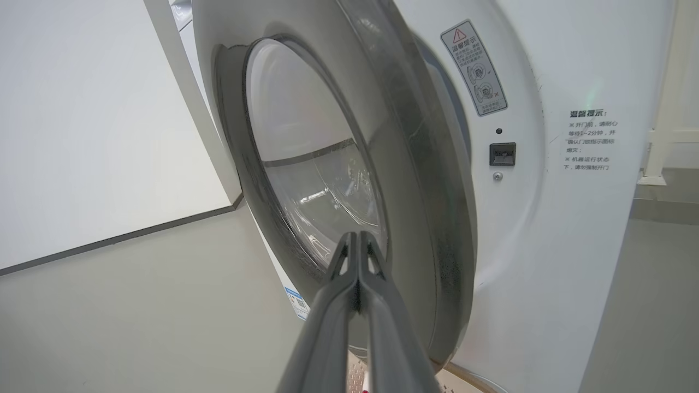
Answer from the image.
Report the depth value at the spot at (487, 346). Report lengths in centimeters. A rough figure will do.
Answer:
The spot at (487, 346) sits about 38 cm away.
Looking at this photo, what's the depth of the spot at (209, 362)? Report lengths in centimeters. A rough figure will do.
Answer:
74 cm from the camera.
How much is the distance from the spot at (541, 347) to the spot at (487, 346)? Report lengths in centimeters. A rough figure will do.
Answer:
Straight line: 7 cm.
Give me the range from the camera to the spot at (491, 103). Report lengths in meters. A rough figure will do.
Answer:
The camera is 0.24 m from the spot at (491, 103).
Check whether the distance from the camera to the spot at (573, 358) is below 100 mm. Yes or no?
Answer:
No
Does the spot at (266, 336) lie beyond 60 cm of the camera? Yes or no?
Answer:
Yes
